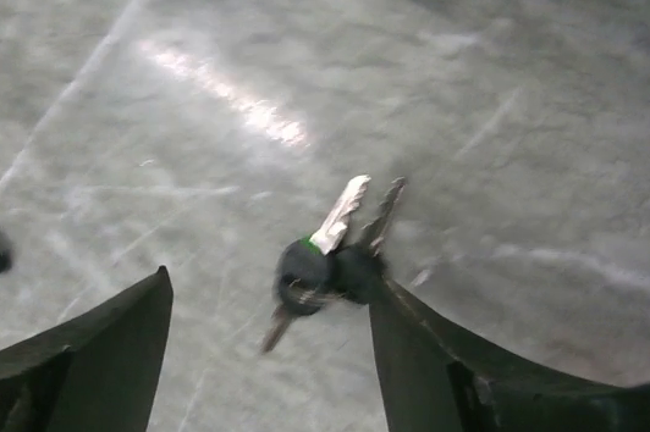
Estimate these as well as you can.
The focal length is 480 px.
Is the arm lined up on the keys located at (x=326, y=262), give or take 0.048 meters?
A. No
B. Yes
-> B. Yes
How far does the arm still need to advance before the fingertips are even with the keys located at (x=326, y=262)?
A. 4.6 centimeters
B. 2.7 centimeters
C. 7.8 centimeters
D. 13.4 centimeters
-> B. 2.7 centimeters
